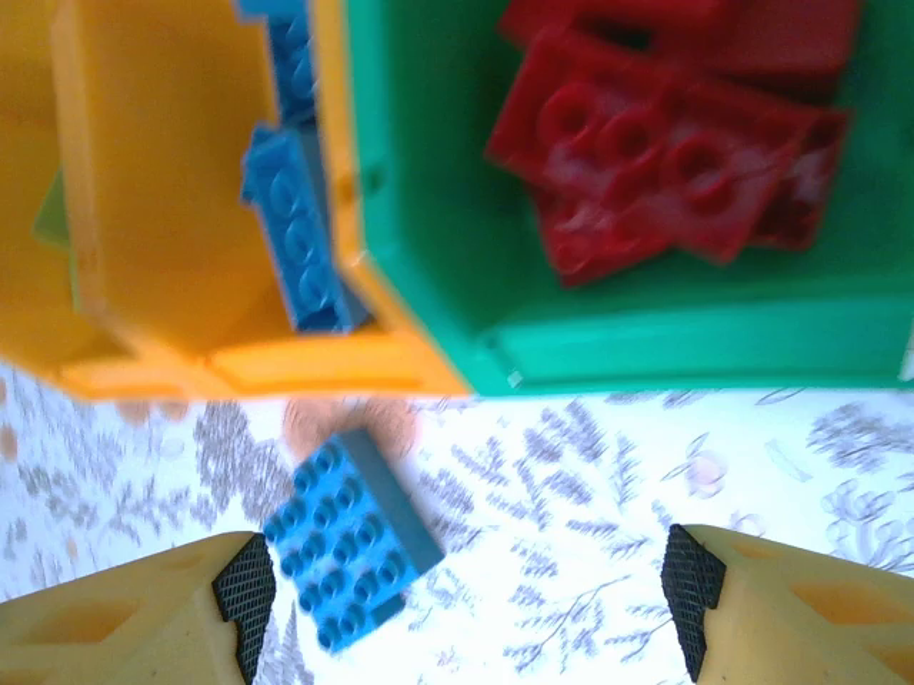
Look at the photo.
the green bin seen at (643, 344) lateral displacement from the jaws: 4.2 centimetres right
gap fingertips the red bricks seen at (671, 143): 9.5 centimetres
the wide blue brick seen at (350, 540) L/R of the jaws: left
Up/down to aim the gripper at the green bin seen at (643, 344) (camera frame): up
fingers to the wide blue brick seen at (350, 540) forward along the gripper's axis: 9.5 centimetres
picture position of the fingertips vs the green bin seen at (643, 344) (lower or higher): lower
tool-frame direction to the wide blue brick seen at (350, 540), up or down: down
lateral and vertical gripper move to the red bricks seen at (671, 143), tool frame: 4.5 centimetres right, 6.0 centimetres up
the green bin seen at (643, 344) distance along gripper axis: 5.0 centimetres
